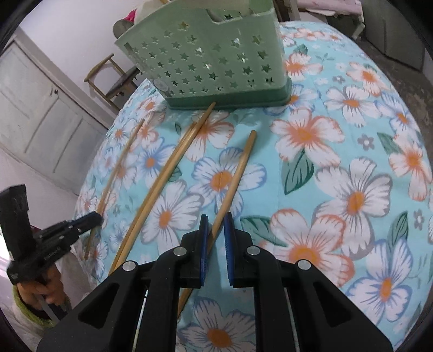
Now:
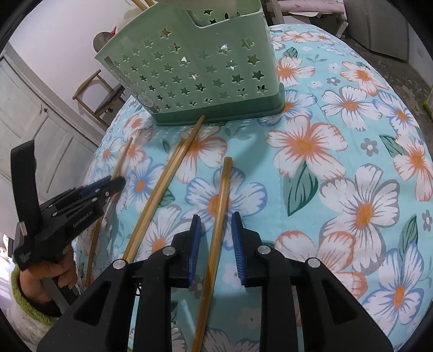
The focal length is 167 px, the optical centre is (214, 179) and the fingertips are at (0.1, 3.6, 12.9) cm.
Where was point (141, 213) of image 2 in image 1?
[150, 188]
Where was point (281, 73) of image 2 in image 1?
[290, 68]
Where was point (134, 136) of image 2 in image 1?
[147, 118]
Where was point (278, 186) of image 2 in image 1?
[277, 168]
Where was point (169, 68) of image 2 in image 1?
[185, 56]
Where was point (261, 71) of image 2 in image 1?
[269, 65]
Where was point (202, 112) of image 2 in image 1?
[213, 98]
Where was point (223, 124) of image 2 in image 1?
[232, 111]
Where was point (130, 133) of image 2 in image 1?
[144, 115]
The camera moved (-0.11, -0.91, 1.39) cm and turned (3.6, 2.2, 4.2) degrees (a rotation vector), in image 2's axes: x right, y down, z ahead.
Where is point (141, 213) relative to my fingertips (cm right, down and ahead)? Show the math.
In image 1: (150, 188)
Lens distortion: too large to triangulate
Depth ≈ 15.8 cm
Right of the camera ≈ -7.5 cm
Down from the camera ≈ 3.5 cm
Offset = (right, down, depth) - fingertips = (-7.5, 3.5, 15.8) - (0.1, 3.6, 12.9) = (-7.6, -0.1, 2.9) cm
Would the fingertips close on that exact spot? no
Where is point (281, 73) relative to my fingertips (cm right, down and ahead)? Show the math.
In image 1: (290, 68)
Lens distortion: too large to triangulate
Depth ≈ 17.3 cm
Right of the camera ≈ 8.7 cm
Down from the camera ≈ -13.8 cm
Offset = (right, down, depth) - fingertips = (8.7, -13.8, 17.3) - (0.1, 3.6, 12.9) = (8.6, -17.4, 4.4) cm
Would the fingertips close on that exact spot? no
